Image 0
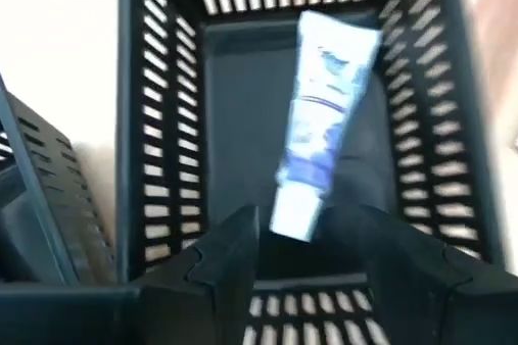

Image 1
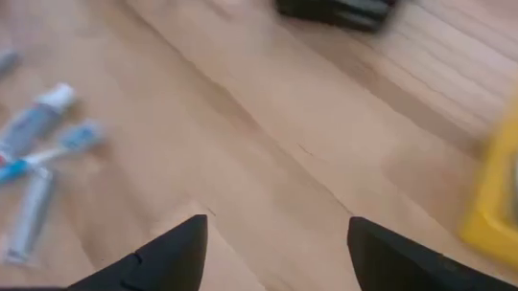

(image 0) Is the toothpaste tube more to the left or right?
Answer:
right
